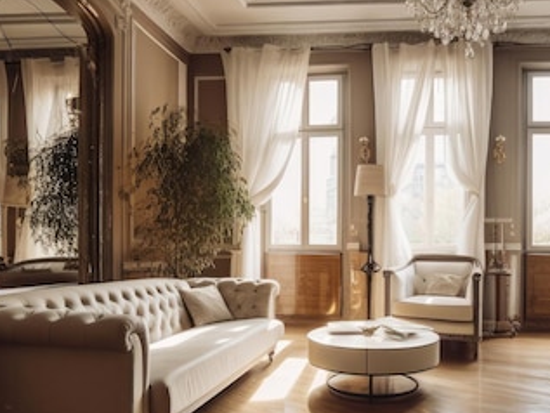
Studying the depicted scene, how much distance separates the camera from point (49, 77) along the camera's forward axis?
3098mm

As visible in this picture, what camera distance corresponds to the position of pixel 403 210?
4810mm

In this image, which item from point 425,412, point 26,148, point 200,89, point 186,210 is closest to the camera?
point 425,412

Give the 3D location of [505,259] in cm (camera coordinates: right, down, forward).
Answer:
(210, 48, 443)

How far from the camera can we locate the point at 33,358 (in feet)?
6.39

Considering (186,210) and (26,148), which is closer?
(26,148)

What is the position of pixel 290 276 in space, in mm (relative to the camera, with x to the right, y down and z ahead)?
(165, 681, 4957)

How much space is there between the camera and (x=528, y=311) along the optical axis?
4.39m

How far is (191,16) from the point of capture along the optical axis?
490cm

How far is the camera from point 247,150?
497cm

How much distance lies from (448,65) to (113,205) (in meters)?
3.06

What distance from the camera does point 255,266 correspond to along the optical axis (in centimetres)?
487

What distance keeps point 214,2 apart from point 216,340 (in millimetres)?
3101

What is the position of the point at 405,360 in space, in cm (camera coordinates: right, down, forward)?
(65, 77, 246)

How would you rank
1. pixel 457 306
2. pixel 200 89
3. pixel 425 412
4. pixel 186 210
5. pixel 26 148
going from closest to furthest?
pixel 425 412 → pixel 26 148 → pixel 457 306 → pixel 186 210 → pixel 200 89

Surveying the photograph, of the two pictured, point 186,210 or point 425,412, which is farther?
point 186,210

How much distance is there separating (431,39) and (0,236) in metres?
3.71

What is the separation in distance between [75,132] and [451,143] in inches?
118

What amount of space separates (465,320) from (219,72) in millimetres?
3316

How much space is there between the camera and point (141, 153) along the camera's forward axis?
4.18 m

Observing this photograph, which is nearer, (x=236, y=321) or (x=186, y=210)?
(x=236, y=321)

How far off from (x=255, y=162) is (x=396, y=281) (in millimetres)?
1827

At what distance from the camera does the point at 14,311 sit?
79.2 inches
